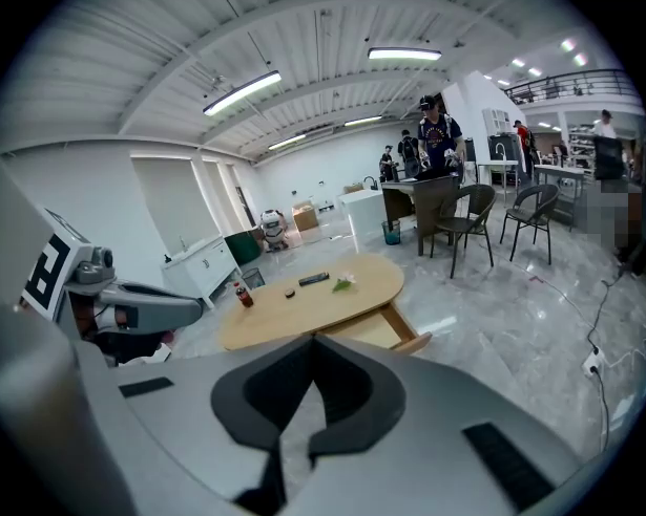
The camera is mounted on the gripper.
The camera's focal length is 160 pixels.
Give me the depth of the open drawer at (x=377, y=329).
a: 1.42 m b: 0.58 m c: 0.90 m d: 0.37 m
b
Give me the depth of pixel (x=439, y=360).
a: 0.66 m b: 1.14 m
a
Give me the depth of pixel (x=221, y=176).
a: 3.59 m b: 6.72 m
a
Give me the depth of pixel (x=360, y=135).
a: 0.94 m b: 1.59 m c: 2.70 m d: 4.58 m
d
